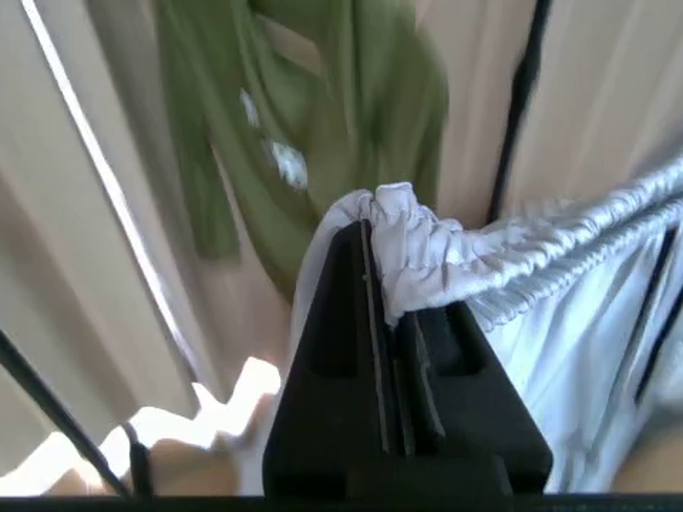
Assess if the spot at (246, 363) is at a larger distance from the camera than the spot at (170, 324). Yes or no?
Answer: yes
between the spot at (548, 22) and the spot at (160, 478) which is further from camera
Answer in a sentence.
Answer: For the spot at (548, 22) versus the spot at (160, 478), the deeper object is the spot at (160, 478).
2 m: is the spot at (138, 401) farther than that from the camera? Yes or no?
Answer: no
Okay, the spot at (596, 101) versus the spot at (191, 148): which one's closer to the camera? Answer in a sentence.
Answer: Of the spot at (596, 101) and the spot at (191, 148), nearest the camera position is the spot at (191, 148).
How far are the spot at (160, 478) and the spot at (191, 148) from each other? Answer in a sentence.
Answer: As the crow flies, the spot at (160, 478) to the spot at (191, 148) is 0.759 m.
